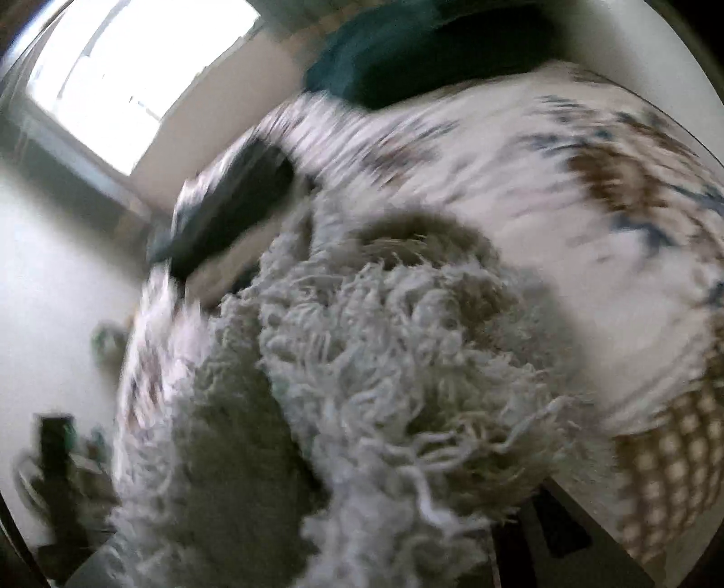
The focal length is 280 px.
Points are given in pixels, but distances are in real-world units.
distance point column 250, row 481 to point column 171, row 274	41.9 cm.
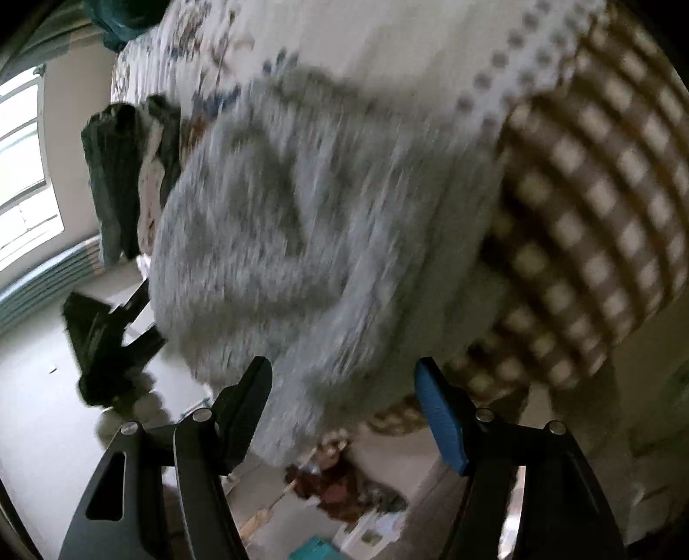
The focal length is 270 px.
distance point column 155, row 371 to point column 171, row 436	205.5 cm.
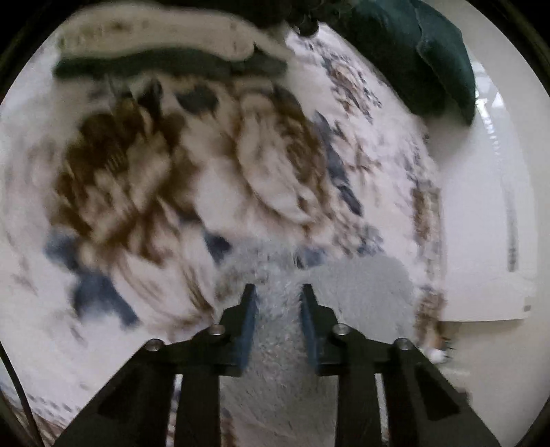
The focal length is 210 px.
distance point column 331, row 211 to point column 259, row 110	14.7 cm.
